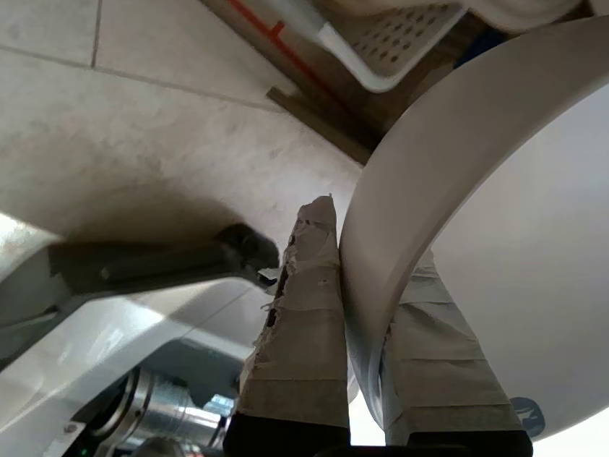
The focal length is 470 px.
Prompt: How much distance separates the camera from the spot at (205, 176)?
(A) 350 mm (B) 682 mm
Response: (B)

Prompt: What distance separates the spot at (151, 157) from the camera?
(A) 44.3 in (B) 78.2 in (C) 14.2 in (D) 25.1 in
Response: (D)

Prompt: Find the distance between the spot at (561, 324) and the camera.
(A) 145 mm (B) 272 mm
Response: (A)

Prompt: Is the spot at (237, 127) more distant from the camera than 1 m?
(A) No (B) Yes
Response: (A)

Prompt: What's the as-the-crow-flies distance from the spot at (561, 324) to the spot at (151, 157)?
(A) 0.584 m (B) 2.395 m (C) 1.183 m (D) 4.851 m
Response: (A)

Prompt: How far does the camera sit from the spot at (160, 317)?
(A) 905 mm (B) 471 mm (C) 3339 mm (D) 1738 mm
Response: (B)

